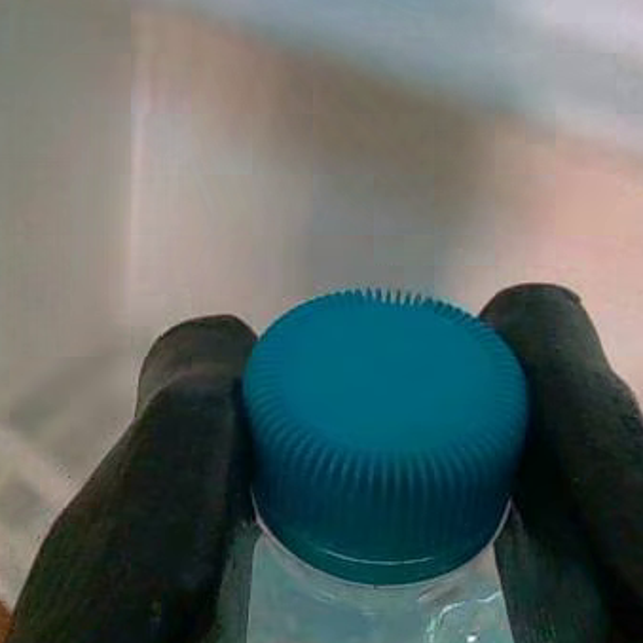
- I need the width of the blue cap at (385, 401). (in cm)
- I'd put it at 2.6cm.
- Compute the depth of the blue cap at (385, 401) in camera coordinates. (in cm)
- 7.7cm or so.
